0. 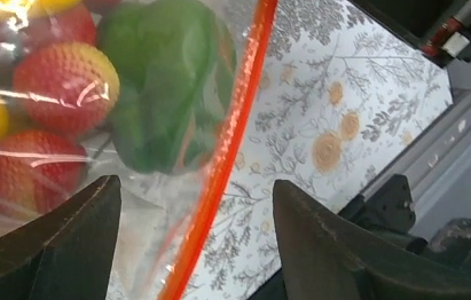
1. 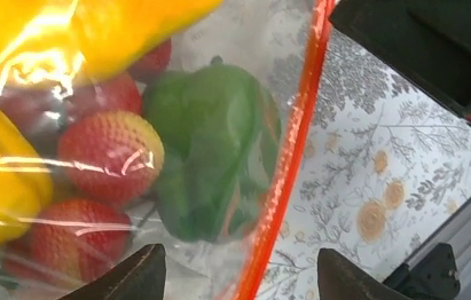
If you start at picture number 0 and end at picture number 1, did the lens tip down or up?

Up.

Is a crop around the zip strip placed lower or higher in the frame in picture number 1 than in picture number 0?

Lower.

